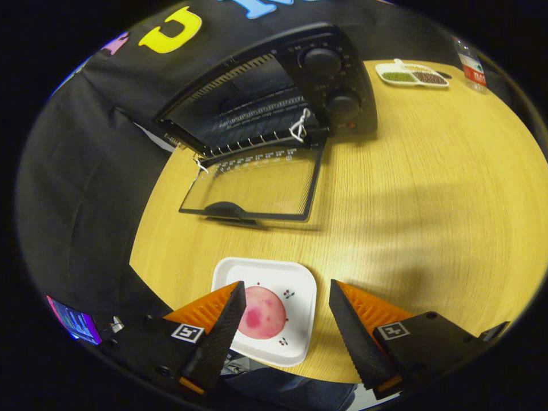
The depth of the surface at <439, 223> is 0.147 metres.
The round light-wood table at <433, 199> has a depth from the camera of 0.159 metres.
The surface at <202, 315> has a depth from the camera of 0.086 metres.
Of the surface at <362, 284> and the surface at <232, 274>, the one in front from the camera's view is the surface at <362, 284>.
